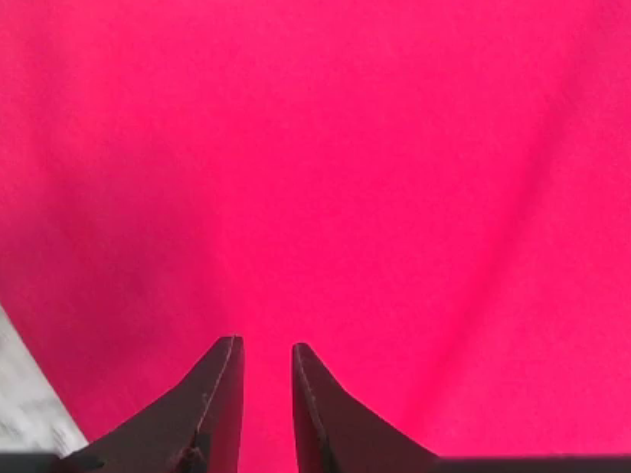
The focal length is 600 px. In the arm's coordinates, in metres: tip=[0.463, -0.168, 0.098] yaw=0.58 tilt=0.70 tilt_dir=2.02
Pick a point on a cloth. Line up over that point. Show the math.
Cloth: pixel (449, 149)
Spot straight below the gripper: (243, 290)
Gap right in the image ≈ 0.076 m
Gap up in the image ≈ 0.053 m
Image right, in the arm's axes = (cos(yaw), sin(yaw)) = (cos(0.58), sin(0.58)) = (0.836, 0.548)
Image up, in the arm's axes = (-sin(yaw), cos(yaw)) = (-0.548, 0.836)
Move = gap right × image right + gap up × image up = 0.076 × (0.836, 0.548) + 0.053 × (-0.548, 0.836) = (0.034, 0.086) m
Target = tip + move = (0.463, -0.168) + (0.034, 0.086) = (0.497, -0.082) m
Length of the move = √(0.034² + 0.086²) = 0.092 m
Lined up to begin with (within 0.02 m)? 0.092 ≥ 0.02, so no
